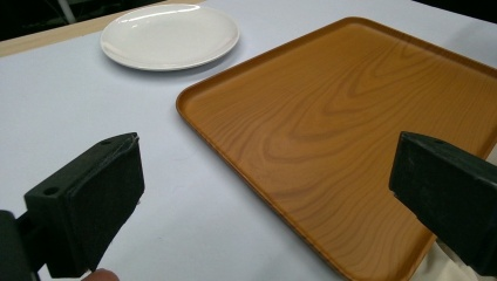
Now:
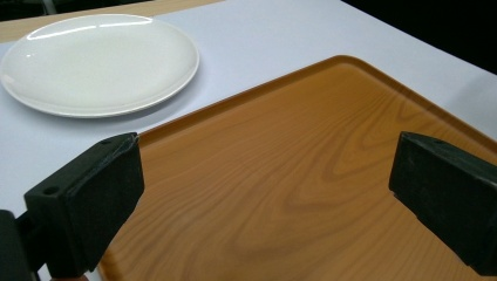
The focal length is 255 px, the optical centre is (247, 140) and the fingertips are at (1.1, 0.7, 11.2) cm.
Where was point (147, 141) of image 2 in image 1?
[206, 86]
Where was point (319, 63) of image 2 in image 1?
[332, 24]
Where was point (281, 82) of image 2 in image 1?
[304, 39]
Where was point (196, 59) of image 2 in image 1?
[237, 31]
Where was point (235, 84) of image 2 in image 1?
[268, 44]
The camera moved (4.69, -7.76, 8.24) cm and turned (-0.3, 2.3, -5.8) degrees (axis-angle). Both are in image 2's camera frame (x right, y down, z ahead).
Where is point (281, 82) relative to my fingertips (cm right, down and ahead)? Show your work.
Same point in image 1: (304, 39)
Lens distortion: small
Corrected for the turn = (304, 39) rotated by (0.3, -2.3, 5.8) degrees = (303, 44)
Disparity in y = 44 - 82 = -38 px
Pixels from centre = 44 - 140 = -96 px
Depth = (focal length × move down - pixels from centre × move ahead) / disparity = (255 × (-7.76) - (-96) × 8.24) / (-38) = (-1978.8 - (-791.04)) / (-38) = -1187.76 / (-38) = 31.3 cm
Right of the camera = (x - centre x) × depth / focal length = (281 - 247) × 31.3 / 255 = 4.2 cm
Down from the camera = (y - centre y) × depth / focal length = (82 - 140) × 31.3 / 255 = -7.1 cm
Offset = (right, down, depth) - fingertips = (4.2, -7.1, 31.3) - (1.1, 0.7, 11.2) = (3.1, -7.8, 20.1) cm
Between the fingers? no
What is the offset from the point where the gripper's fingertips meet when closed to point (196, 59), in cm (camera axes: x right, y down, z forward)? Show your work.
Same point in image 1: (237, 31)
Lens distortion: small
Corrected for the turn = (237, 31) rotated by (0.3, -2.3, 5.8) degrees = (238, 28)
Disparity in x = 238 - 196 = 42 px
Pixels from centre = 238 - 247 = -9 px
Depth = (focal length × move right - pixels from centre × move ahead) / disparity = (255 × 4.69 - (-9) × 8.24) / 42 = (1195.95 - (-74.16)) / 42 = 1270.11 / 42 = 30.2 cm
Right of the camera = (x - centre x) × depth / focal length = (196 - 247) × 30.2 / 255 = -6.0 cm
Down from the camera = (y - centre y) × depth / focal length = (59 - 140) × 30.2 / 255 = -9.6 cm
Offset = (right, down, depth) - fingertips = (-6.0, -9.6, 30.2) - (1.1, 0.7, 11.2) = (-7.1, -10.3, 19.0) cm
Between the fingers? no
